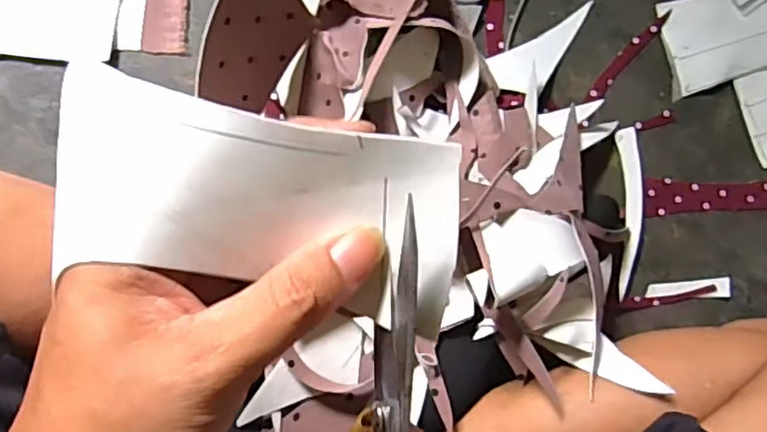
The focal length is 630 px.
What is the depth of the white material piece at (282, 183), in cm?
20.0
